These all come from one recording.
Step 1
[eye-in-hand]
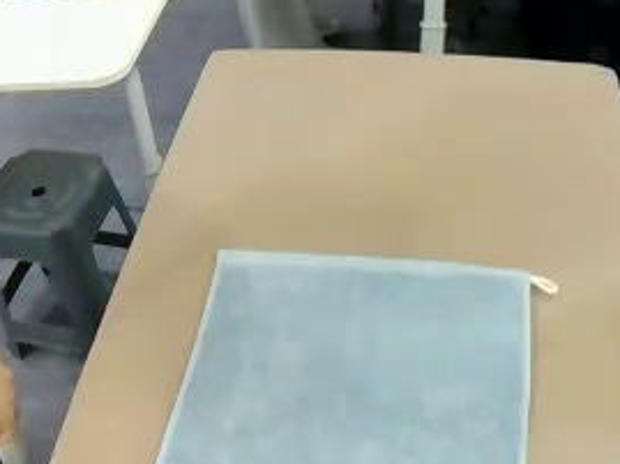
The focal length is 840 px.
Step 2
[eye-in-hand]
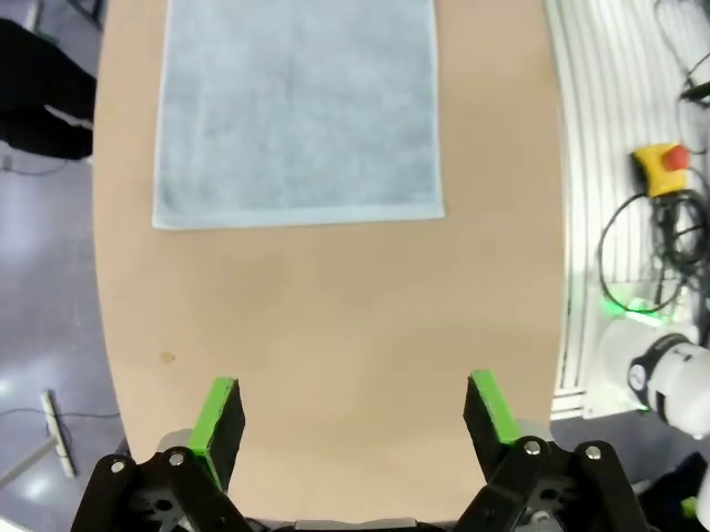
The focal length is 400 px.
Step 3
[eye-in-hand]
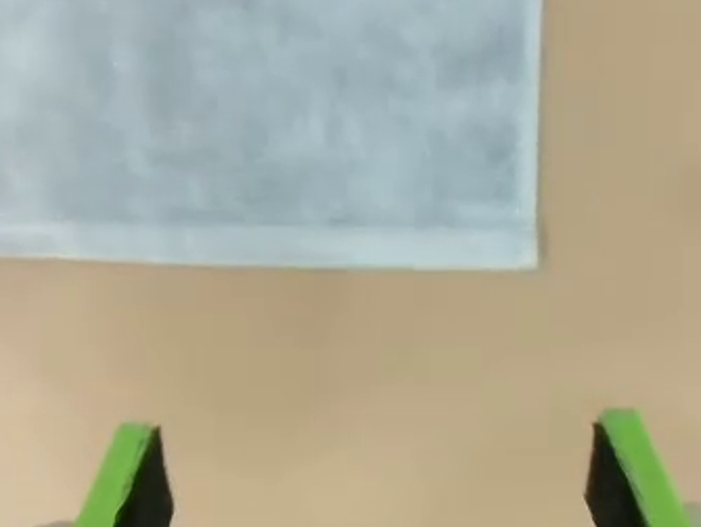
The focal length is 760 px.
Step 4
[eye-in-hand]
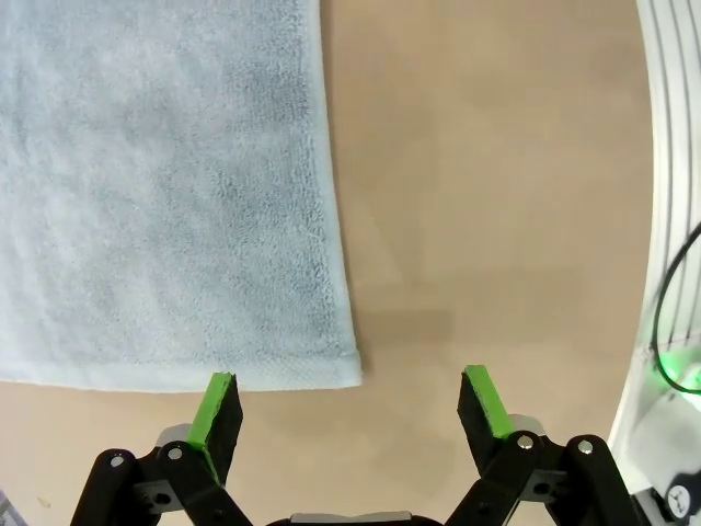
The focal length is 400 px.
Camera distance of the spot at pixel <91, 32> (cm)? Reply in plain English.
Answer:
Roughly 13.8 cm.
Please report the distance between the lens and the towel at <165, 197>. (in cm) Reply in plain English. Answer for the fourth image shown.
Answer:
The camera is 16.3 cm from the towel at <165, 197>.
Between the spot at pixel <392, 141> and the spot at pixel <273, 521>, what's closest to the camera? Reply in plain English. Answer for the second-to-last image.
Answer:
The spot at pixel <392, 141>, by the look of it.
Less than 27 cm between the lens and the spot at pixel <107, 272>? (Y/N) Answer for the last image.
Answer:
Y
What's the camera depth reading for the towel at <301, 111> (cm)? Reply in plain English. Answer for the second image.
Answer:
The camera is 42.4 cm from the towel at <301, 111>.
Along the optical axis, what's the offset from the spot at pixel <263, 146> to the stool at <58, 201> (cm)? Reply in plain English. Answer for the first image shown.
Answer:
64.6 cm farther.
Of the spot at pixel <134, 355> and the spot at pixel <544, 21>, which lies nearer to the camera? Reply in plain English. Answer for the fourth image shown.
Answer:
The spot at pixel <544, 21> is the nearer one.
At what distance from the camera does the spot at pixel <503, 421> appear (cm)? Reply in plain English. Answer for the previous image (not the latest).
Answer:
Roughly 35.2 cm.
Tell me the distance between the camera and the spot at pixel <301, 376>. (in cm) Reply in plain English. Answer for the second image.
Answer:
The spot at pixel <301, 376> sits about 46.5 cm away.
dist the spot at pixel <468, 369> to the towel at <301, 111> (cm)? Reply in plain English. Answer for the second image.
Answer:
Best guess: 35.6 cm.
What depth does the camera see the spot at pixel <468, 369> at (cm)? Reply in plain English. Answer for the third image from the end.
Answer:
Somewhere near 45.7 cm.
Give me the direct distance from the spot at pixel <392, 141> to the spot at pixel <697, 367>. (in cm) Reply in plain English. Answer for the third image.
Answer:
roughly 17.9 cm
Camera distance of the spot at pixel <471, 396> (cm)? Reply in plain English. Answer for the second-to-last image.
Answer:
It's 35.0 cm away.
